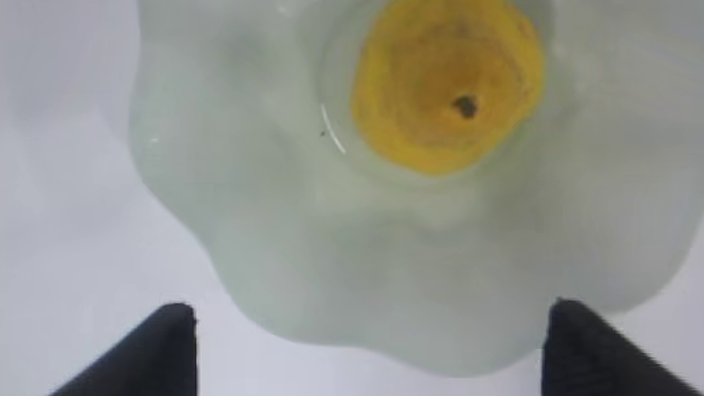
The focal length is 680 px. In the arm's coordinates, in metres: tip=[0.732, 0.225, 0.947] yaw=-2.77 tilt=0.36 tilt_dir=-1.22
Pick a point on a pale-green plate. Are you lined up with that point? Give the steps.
Pale-green plate: at (235, 180)
Where the gripper would land: (363, 241)
Offset right in the image ≈ -0.055 m
Offset up in the image ≈ 0.026 m
Image right, in the arm's axes = (cos(yaw), sin(yaw)) = (cos(-2.77), sin(-2.77)) = (-0.932, -0.363)
Image up, in the arm's axes = (-sin(yaw), cos(yaw)) = (0.363, -0.932)
Move = offset right · image right + offset up · image up = -0.055 · (-0.932, -0.363) + 0.026 · (0.363, -0.932) = (0.061, -0.004) m
New position = tip + move = (0.732, 0.225) + (0.061, -0.004) = (0.793, 0.221) m
Distance to move = √(0.061² + (-0.004)²) = 0.061 m
Lined up (within 0.02 m)? 0.061 ≥ 0.02, so no
